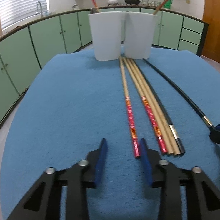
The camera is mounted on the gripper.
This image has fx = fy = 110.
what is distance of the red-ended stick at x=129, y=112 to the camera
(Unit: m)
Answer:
approximately 0.150 m
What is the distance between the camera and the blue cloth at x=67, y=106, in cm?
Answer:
approximately 17.1 cm
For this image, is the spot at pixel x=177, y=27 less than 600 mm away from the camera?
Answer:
no
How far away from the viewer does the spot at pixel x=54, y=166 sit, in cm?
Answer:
approximately 11.1 cm
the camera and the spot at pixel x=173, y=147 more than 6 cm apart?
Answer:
yes
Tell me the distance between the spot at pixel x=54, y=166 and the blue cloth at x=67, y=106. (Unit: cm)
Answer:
approximately 9.2 cm
